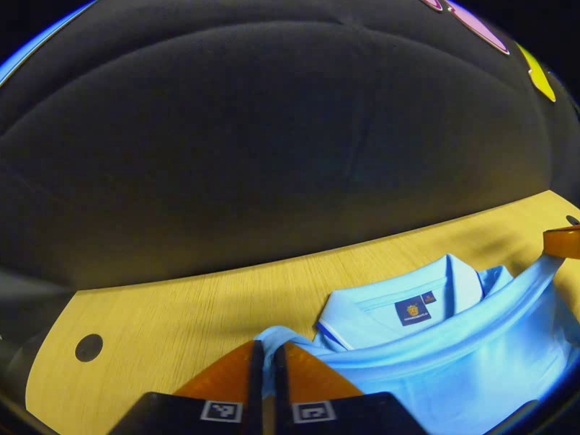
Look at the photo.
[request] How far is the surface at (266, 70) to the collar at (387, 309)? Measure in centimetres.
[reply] 23.0 cm
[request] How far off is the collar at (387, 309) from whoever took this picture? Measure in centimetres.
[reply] 18.0 cm
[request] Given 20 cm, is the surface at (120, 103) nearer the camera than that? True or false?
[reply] true
